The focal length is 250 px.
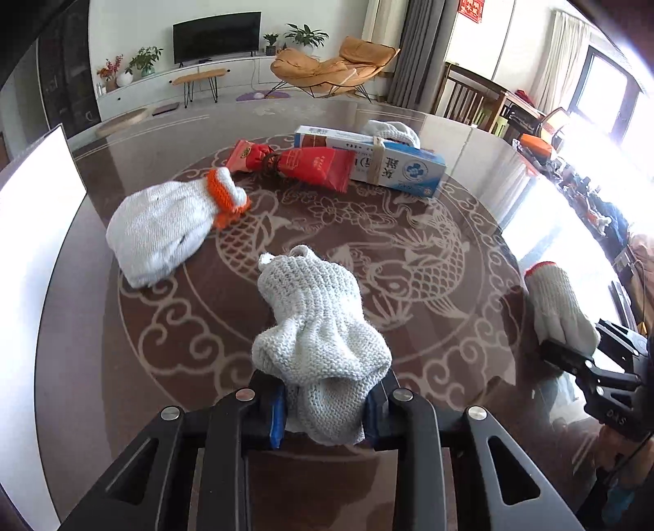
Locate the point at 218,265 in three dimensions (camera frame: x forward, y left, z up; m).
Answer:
(0.165, 0.072, 0.012)

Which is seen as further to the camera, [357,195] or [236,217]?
[357,195]

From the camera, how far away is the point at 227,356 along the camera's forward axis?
0.132 meters

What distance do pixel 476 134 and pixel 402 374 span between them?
2.172 ft

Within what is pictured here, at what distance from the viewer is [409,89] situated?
1.797 meters

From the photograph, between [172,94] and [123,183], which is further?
[172,94]

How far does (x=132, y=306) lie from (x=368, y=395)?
0.523 feet

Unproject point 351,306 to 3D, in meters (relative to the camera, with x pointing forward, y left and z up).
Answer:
(0.098, -0.012, -0.010)

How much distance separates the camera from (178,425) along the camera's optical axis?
0.061 m

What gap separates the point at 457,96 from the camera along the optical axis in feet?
4.941

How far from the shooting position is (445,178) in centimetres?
27.7

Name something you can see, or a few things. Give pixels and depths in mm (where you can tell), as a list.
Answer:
- dark round table [470,135]: 451 mm
- white container [33,253]
- blue-and-white carton [393,168]: 211 mm
- red packet [303,163]: 200 mm
- crumpled white knit glove [315,327]: 90 mm

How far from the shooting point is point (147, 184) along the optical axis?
21.1cm

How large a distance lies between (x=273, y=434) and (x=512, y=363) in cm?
18.2

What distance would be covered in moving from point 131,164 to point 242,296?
0.896ft

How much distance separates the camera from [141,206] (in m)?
0.124

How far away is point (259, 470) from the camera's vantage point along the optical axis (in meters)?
0.099

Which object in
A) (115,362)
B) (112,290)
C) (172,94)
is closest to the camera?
(115,362)
